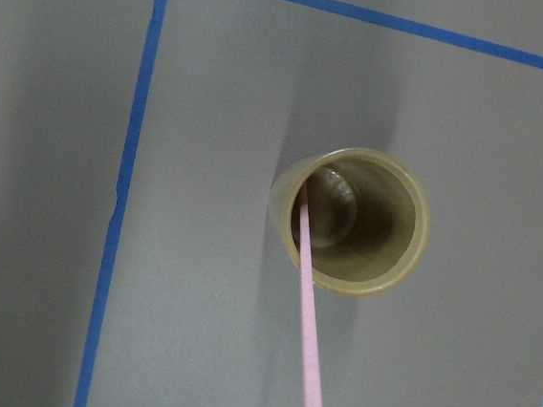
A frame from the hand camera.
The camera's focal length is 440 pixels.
### Report the depth value at point x=444, y=364. Roughly is fine.
Roughly 39cm.

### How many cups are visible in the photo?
One

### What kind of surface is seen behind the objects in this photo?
A plain grey surface

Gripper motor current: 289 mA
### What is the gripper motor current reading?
289 mA

### Please identify which of point x=253, y=400 and the pink chopstick @ x=306, y=308 is nearest the camera.
The pink chopstick @ x=306, y=308.

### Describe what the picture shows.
A thin pink stick reaches into a brownish cup on a grey surface marked with blue lines.

